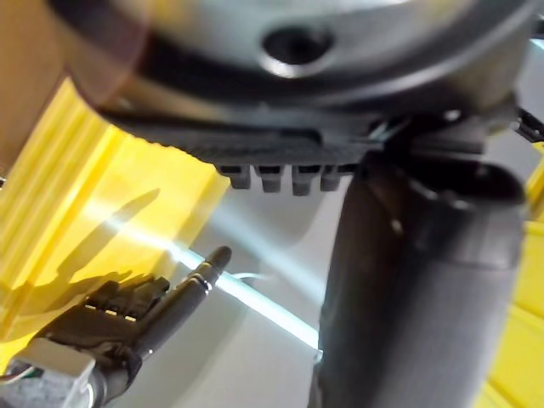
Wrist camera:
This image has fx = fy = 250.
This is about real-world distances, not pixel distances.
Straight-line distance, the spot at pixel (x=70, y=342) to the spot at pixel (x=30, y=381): 3.8 centimeters.
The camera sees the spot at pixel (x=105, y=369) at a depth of 20.4 centimeters.
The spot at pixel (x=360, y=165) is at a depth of 6.1 centimeters.
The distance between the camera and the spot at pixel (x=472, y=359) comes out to 5.0 centimeters.
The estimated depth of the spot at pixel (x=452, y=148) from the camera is 5.1 centimeters.
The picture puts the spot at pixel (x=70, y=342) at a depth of 20.6 centimeters.
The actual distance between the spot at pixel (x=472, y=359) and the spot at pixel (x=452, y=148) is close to 4.2 centimeters.
